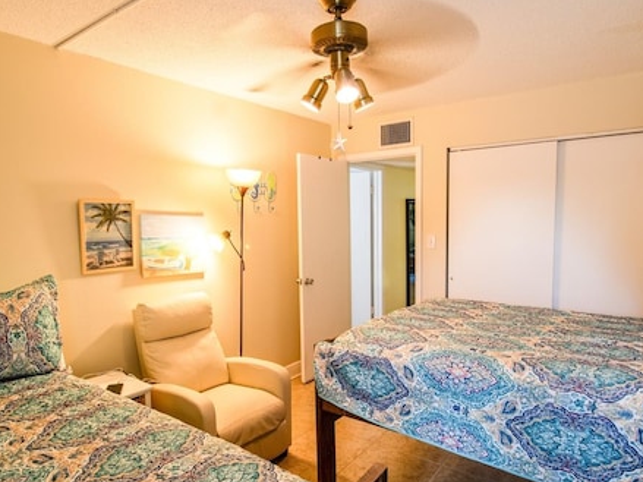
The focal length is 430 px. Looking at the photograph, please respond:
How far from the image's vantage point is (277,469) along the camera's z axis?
4.07ft

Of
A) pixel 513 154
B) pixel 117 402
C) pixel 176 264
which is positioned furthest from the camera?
pixel 513 154

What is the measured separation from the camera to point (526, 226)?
11.7 feet

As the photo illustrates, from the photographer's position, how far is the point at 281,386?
2.59 m

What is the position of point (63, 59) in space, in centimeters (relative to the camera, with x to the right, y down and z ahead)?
(-148, -103, 244)

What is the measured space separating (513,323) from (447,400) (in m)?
0.86

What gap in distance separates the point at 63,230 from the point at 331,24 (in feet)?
6.04

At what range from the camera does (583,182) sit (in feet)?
11.1

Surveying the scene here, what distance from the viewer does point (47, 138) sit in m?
2.38

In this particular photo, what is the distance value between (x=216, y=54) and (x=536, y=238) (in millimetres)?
2735

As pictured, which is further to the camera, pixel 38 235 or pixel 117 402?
pixel 38 235

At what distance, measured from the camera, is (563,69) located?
3033mm

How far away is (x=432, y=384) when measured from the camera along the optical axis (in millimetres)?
1908

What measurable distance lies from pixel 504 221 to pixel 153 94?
9.44 feet

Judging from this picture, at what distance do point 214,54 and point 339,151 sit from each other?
2.08 metres

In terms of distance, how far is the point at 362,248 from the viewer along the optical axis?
18.3ft

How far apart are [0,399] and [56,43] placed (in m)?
1.87

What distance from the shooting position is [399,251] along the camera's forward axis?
600 cm

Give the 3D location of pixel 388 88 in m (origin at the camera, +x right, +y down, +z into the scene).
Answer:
(0.49, -1.13, 3.30)

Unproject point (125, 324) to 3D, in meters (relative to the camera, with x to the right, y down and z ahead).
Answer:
(-1.27, 0.54, 2.70)

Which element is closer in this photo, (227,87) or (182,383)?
(182,383)

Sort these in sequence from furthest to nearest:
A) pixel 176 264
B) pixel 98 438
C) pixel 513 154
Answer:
pixel 513 154 → pixel 176 264 → pixel 98 438

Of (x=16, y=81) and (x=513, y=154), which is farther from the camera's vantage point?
(x=513, y=154)
